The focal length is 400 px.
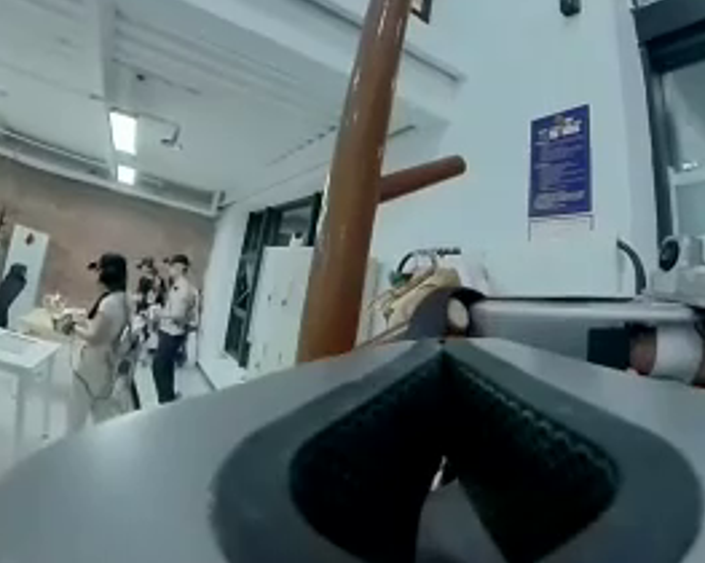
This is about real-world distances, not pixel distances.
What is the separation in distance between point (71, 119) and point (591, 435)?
16.673ft

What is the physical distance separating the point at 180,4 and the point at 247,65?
1047 millimetres

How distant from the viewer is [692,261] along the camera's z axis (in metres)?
0.17

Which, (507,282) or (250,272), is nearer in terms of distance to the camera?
(507,282)

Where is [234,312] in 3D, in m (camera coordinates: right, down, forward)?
(-1.693, 0.475, 6.103)

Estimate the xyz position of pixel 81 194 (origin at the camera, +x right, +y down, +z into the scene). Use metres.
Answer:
(-3.816, -0.976, 5.305)

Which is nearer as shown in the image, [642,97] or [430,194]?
[642,97]

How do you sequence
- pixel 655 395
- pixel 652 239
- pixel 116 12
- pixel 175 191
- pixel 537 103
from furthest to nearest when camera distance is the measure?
1. pixel 175 191
2. pixel 116 12
3. pixel 537 103
4. pixel 652 239
5. pixel 655 395

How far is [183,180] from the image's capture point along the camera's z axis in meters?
5.79

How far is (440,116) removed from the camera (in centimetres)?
214.7

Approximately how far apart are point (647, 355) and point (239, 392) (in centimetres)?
15.6

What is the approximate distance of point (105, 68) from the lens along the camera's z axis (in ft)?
8.01

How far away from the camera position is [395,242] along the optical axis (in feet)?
8.20

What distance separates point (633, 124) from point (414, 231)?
1336mm

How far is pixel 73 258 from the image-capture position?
17.479 ft

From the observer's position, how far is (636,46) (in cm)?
134.5

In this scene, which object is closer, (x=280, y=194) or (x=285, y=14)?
(x=285, y=14)

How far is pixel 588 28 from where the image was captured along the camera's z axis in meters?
1.35

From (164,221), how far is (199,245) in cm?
61.6

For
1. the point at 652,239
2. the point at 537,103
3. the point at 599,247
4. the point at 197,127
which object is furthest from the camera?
the point at 197,127

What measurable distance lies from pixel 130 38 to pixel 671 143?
328.8cm

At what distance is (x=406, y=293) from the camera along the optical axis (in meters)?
1.45

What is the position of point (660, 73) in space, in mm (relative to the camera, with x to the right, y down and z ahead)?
(1467, -913, 1389)
